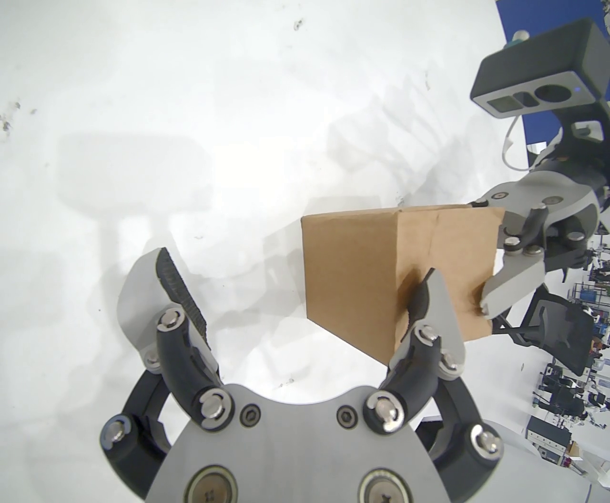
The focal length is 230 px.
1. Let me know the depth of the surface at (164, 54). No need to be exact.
Its depth is about 4 in.
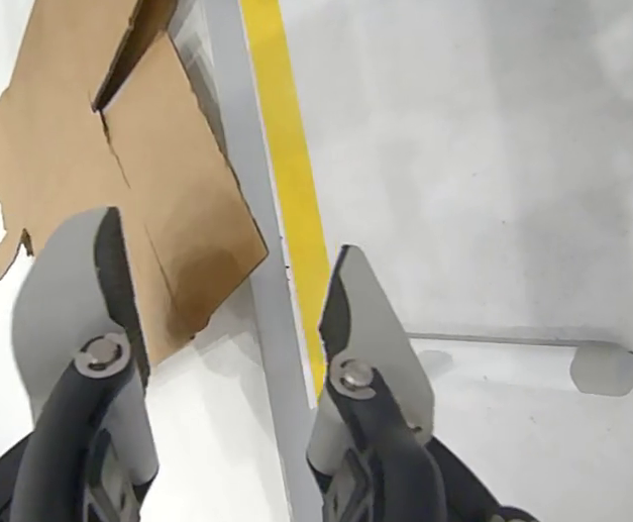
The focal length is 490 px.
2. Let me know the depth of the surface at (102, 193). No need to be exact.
Its depth is about 6 in.
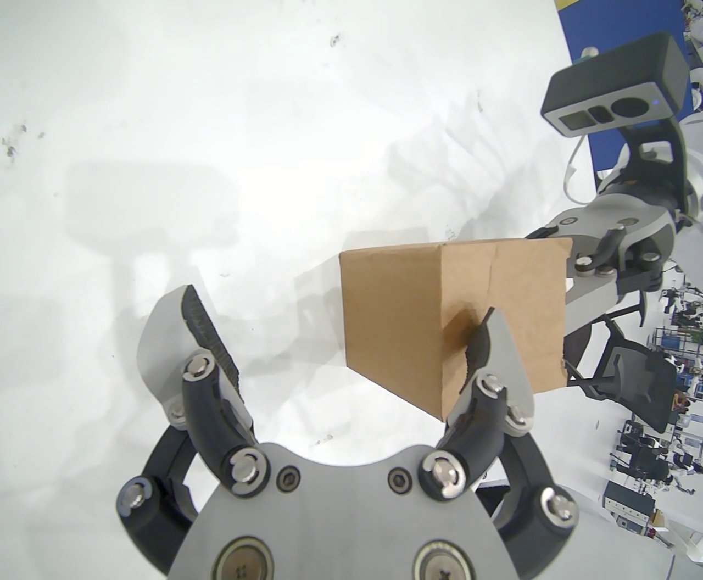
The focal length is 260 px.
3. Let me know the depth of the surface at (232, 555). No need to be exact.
Its depth is about 2 in.
